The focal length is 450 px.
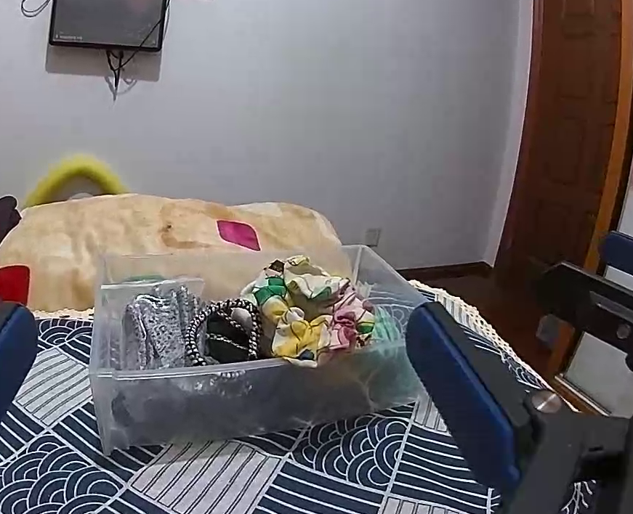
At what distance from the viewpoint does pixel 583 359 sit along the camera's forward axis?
4.317ft

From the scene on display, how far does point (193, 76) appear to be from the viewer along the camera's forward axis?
58.07 inches

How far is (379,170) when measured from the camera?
1.99m

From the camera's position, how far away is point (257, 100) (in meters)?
1.62

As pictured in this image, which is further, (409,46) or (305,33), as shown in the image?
(409,46)

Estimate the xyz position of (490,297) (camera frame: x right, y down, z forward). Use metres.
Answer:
(0.945, 0.243, 2.296)

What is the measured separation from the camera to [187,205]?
0.92 m

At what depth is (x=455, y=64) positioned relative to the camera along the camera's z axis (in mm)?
1969

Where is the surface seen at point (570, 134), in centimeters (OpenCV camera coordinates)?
(131.6, -53.5, 193.9)

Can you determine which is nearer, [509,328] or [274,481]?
[274,481]

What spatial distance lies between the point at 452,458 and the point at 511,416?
257 millimetres

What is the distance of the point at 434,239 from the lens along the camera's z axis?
231.3 centimetres

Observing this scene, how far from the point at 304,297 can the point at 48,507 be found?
0.21 meters

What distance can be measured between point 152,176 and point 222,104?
0.38 meters

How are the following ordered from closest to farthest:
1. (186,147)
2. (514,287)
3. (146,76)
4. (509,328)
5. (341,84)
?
(146,76)
(186,147)
(341,84)
(509,328)
(514,287)

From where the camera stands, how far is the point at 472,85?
2.06m

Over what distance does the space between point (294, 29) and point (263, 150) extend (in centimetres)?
49.8

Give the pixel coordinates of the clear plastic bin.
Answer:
(259, 390)
